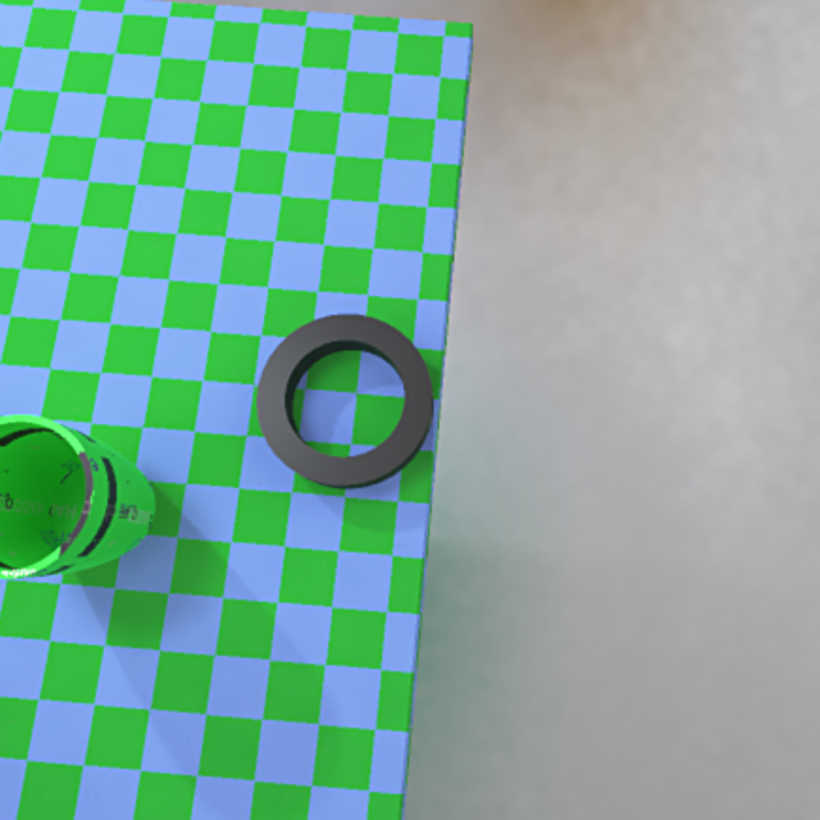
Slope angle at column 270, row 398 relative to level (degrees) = 0 degrees
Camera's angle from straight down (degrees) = 12 degrees
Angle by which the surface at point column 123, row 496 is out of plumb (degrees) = 3 degrees
